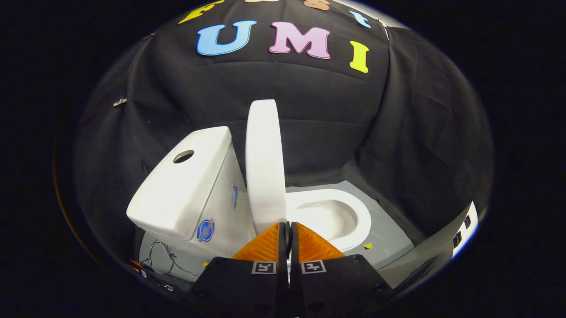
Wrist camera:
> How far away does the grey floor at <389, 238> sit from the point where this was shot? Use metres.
I'd estimate 0.737 metres.
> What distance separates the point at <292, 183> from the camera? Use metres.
It's roughly 1.148 metres from the lens.
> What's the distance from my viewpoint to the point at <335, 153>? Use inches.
Approximately 43.3 inches.
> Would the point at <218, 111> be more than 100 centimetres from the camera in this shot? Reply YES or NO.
NO
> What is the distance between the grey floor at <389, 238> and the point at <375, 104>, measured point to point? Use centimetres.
roughly 117.7 centimetres
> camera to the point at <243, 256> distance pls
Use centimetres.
Its depth is about 8.0 centimetres.
